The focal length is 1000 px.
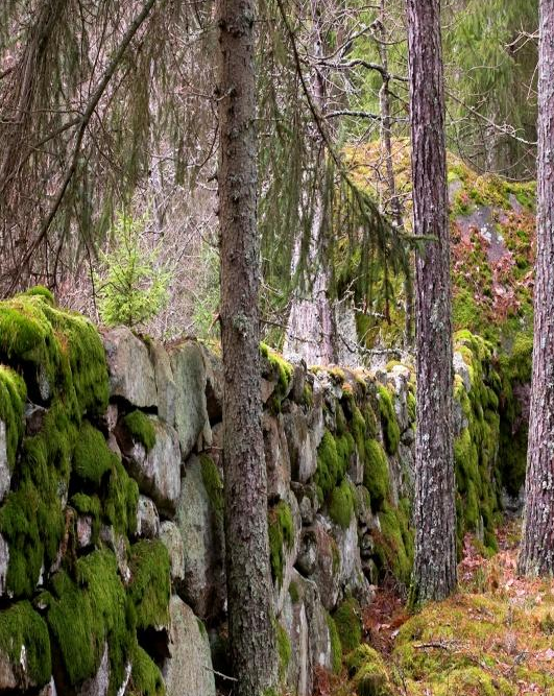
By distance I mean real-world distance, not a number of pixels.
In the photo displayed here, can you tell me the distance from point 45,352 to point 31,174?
5.36ft

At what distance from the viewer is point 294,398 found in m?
6.76

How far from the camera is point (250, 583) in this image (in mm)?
5110

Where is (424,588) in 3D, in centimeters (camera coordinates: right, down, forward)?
(125, 205, 834)

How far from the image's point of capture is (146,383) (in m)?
4.78

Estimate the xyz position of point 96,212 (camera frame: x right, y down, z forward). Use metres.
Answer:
(-1.08, -0.80, 6.06)

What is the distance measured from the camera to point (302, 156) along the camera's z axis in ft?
20.0

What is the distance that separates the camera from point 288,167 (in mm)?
6132

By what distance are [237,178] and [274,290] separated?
6973 millimetres

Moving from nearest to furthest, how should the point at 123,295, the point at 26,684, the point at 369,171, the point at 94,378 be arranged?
the point at 26,684 < the point at 94,378 < the point at 123,295 < the point at 369,171

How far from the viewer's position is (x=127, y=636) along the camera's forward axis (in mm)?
4245

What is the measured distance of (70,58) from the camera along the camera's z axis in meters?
5.24

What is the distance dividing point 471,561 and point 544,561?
3.10 feet

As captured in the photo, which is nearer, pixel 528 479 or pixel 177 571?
pixel 177 571

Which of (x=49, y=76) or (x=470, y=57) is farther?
(x=470, y=57)

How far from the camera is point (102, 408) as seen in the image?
4.35 metres

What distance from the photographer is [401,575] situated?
28.9 feet

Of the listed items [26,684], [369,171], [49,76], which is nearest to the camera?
[26,684]

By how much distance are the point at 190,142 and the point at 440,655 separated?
386 cm

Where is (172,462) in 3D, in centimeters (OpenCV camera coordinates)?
(-52, 58, 495)

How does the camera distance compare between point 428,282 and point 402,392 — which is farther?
point 402,392

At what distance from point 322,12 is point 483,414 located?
5094 millimetres

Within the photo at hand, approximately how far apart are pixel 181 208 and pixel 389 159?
12.5ft
